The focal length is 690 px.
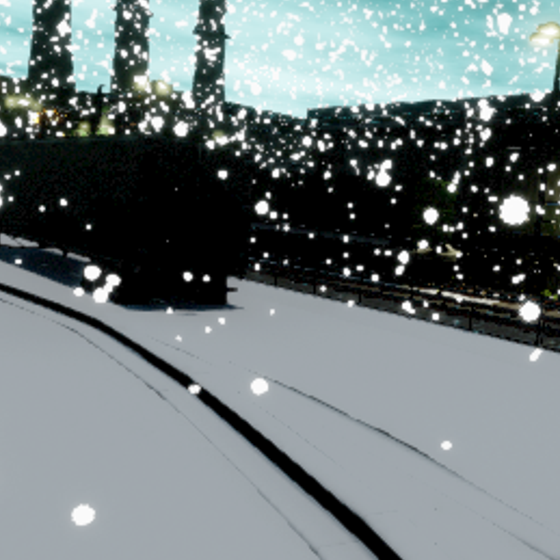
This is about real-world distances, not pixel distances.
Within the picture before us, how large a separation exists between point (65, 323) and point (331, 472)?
954 cm

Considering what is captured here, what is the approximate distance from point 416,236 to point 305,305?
7.61 m

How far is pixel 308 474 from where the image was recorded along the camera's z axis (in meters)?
6.51

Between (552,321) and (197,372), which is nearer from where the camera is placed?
(197,372)

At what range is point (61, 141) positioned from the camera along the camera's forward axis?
62.7 ft

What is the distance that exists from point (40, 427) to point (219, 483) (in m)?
2.59

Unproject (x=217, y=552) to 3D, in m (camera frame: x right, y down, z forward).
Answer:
(-0.46, 2.13, 5.33)

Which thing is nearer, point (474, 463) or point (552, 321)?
point (474, 463)

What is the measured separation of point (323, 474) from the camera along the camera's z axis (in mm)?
6313

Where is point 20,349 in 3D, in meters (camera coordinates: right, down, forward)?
(-4.21, 1.24, 12.35)

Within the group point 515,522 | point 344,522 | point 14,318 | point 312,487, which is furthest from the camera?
point 14,318

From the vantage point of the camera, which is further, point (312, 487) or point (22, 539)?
point (312, 487)

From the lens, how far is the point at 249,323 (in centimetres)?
1504

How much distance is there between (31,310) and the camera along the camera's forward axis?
16.0 meters

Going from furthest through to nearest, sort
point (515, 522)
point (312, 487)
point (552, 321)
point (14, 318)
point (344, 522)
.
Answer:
1. point (552, 321)
2. point (14, 318)
3. point (312, 487)
4. point (344, 522)
5. point (515, 522)

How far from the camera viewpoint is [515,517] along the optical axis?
5413mm

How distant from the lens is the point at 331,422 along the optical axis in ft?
25.9

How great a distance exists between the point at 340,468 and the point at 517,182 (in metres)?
29.4

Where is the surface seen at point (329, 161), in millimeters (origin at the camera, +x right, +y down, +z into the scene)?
(4410, -9351, 57199)

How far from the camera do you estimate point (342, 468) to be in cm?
651

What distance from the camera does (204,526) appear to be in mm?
5803

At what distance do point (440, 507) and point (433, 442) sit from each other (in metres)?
1.79

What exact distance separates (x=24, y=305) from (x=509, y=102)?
34175mm
